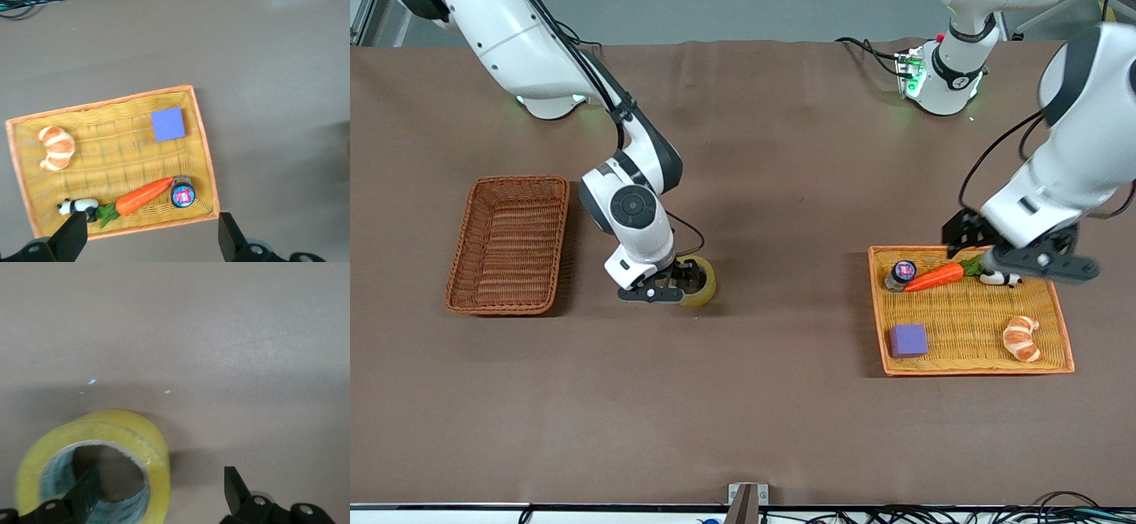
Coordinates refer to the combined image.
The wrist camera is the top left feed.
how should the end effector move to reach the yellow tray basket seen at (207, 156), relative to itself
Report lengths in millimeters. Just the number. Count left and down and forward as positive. [-92, -5, +289]
